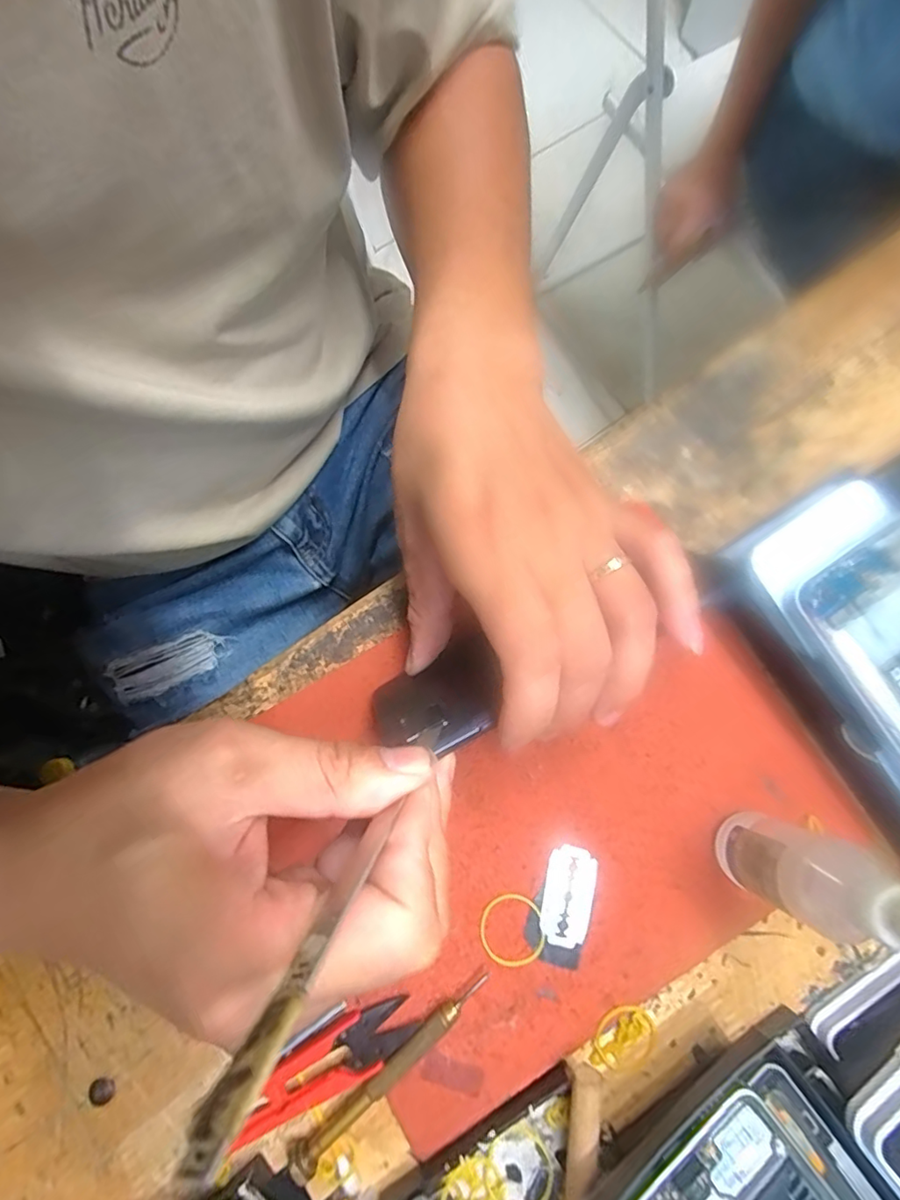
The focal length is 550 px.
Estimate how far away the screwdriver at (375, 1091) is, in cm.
23.4
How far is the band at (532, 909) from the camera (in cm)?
24.8
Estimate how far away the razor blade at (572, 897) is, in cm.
25.0
